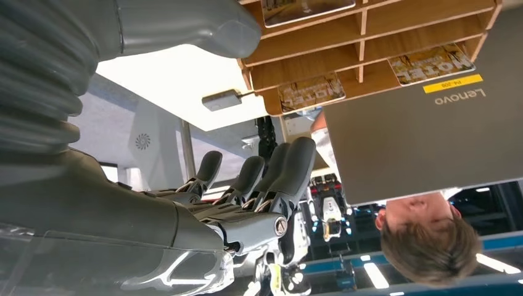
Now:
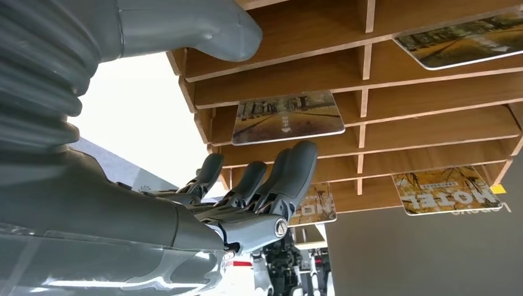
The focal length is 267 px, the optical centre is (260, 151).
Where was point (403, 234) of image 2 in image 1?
[395, 125]
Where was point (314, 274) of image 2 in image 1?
[311, 202]
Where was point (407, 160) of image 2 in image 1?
[400, 43]
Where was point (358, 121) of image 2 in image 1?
[360, 7]
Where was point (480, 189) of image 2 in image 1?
[459, 59]
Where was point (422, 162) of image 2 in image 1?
[412, 44]
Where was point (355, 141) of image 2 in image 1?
[357, 29]
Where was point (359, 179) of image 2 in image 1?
[360, 66]
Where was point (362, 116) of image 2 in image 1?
[364, 1]
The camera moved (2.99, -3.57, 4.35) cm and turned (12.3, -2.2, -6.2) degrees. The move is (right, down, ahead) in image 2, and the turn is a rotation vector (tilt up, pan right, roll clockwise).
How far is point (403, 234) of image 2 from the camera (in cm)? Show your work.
Same point in image 1: (395, 125)
Lens distortion: small
Corrected for the turn = (395, 125) rotated by (-12.3, 2.2, 6.2) degrees = (408, 198)
Shift in y = 198 − 234 = -36 px
Pixels from centre = 198 − 151 = 47 px
Depth = (focal length × move down − pixels from centre × move ahead) ÷ shift = (267 × (-3.57) − 47 × 4.35) ÷ (-36) = (-953.19 − 204.45) ÷ (-36) = -1157.64 ÷ (-36) = 32.2 cm
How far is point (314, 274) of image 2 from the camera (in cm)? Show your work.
Same point in image 1: (311, 202)
Lens distortion: small
Corrected for the turn = (311, 202) rotated by (-12.3, 2.2, 6.2) degrees = (316, 272)
Shift in x = 316 − 314 = 2 px, too small to triangulate
Estimated depth ≈ 388.4 cm
